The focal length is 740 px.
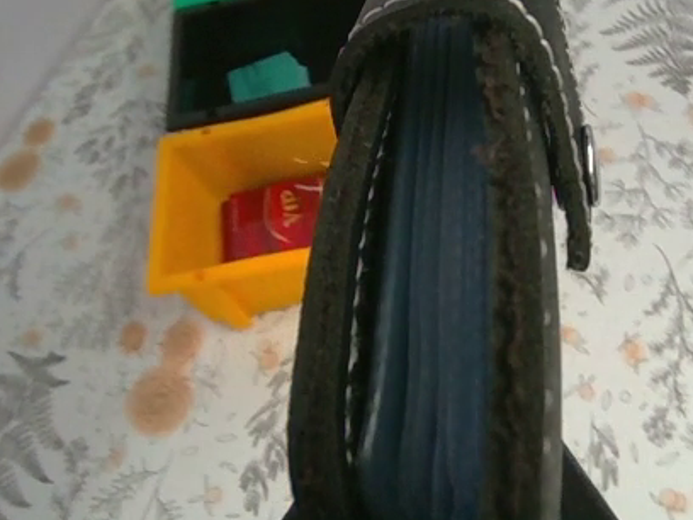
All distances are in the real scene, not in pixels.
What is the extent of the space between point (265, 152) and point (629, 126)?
0.26m

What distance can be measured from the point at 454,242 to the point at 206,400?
0.47 m

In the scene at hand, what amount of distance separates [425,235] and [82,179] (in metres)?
0.61

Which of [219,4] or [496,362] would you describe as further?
[219,4]

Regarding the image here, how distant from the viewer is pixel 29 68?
26.83 inches

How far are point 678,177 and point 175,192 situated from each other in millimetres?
344

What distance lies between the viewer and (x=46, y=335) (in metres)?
0.57

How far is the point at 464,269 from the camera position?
0.06 m

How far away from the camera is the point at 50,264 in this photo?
599 millimetres

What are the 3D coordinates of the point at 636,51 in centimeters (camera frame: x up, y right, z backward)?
(16.1, 22.5, -53.9)

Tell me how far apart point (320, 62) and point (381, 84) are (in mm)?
562

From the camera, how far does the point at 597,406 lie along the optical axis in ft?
1.43

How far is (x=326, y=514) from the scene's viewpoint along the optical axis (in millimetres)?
61

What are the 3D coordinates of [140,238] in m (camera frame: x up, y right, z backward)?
(0.018, -0.156, -0.587)

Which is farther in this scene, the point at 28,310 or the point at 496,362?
the point at 28,310

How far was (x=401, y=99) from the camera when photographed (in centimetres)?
7.3

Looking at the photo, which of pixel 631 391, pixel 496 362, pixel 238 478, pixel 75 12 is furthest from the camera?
pixel 75 12

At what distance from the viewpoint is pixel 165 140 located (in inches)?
20.39

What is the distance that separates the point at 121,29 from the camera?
0.70 meters

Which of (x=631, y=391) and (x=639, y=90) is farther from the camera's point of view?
(x=639, y=90)

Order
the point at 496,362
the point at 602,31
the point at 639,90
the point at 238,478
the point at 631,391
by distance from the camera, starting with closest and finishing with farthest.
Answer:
the point at 496,362 < the point at 631,391 < the point at 238,478 < the point at 639,90 < the point at 602,31

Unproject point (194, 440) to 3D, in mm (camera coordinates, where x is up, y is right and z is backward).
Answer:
(-115, -96, -500)
